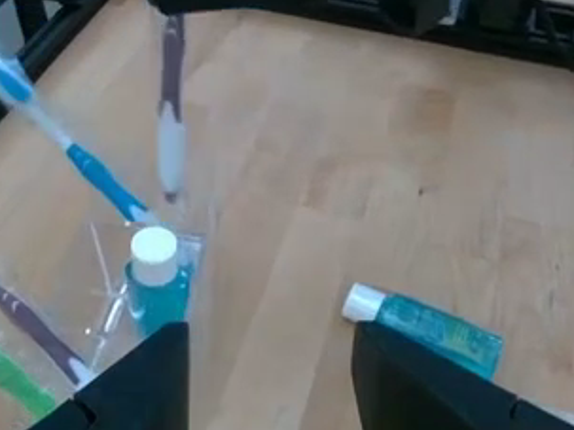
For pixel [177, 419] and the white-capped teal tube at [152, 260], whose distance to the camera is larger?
The white-capped teal tube at [152, 260], by depth.
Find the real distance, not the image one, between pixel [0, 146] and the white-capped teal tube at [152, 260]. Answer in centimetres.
Straight line: 24.7 centimeters.
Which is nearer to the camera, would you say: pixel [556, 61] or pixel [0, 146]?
Pixel [0, 146], by the look of it.
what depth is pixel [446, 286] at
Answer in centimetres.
That's 40.5 centimeters.
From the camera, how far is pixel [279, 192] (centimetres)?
Pixel [279, 192] sits about 44.7 centimeters away.
